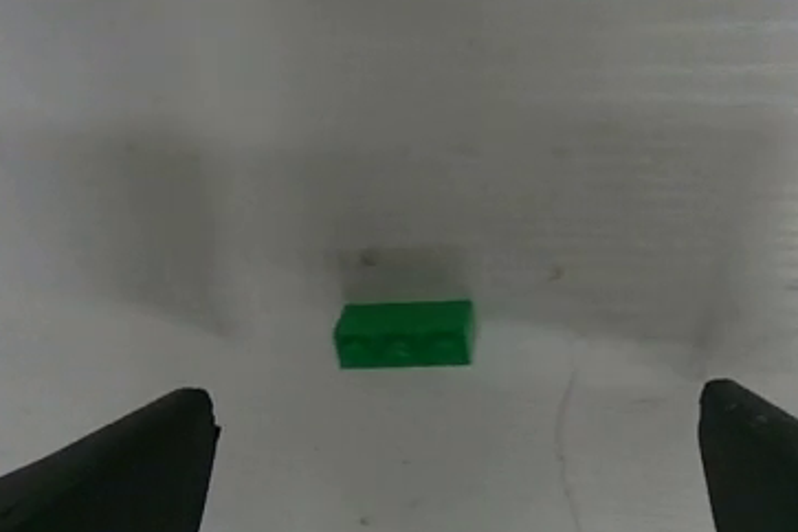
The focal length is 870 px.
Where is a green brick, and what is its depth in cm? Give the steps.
Position in the image: (385, 333)
Endpoints: (335, 336), (473, 332)
Size in pixels = sqrt((473 - 335)^2 + (336 - 332)^2) = 138 px
Actual size ≈ 2.4 cm
Depth = focal length * actual size / size in pixels = 870 * 2.4 / 138 = 15.1 cm
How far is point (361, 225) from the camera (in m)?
0.149
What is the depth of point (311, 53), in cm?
13.5
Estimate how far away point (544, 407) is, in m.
0.166
